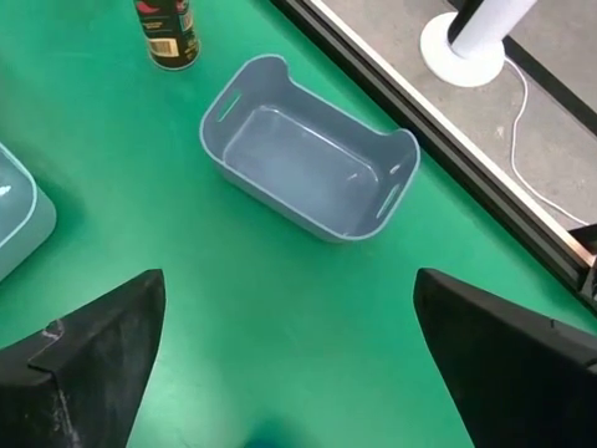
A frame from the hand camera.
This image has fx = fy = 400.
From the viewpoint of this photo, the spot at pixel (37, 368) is 2 in away.
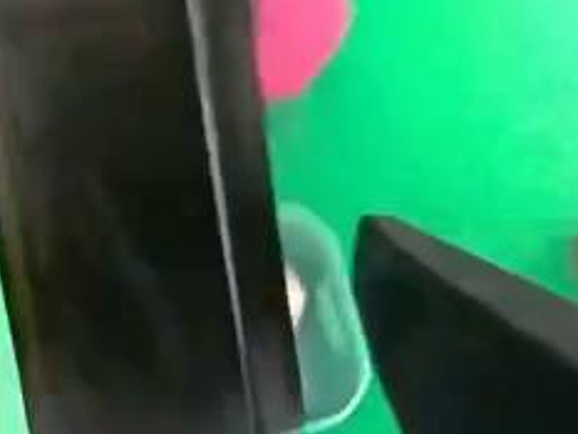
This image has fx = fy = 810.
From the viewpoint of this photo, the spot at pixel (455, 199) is 20 in away.
